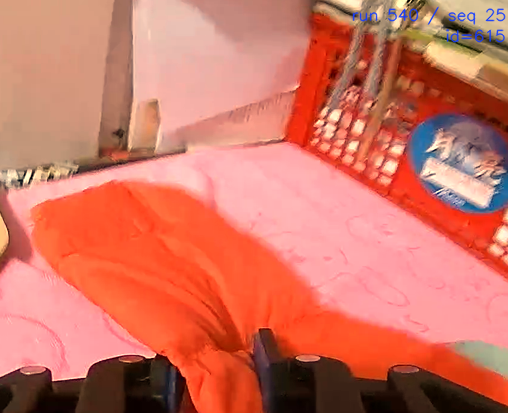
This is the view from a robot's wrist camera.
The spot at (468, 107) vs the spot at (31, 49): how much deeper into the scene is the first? 7.4 cm
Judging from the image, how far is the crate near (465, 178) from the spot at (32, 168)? 32.7 cm
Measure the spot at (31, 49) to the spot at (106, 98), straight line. 7.4 cm
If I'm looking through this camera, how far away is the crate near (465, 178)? 33.8 cm
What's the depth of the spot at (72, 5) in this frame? 25.7 cm
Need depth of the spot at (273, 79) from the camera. 41.1 cm
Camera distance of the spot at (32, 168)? 27.7 cm
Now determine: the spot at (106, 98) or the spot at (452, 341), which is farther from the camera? The spot at (106, 98)
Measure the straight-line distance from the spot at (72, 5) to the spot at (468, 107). 30.1 cm
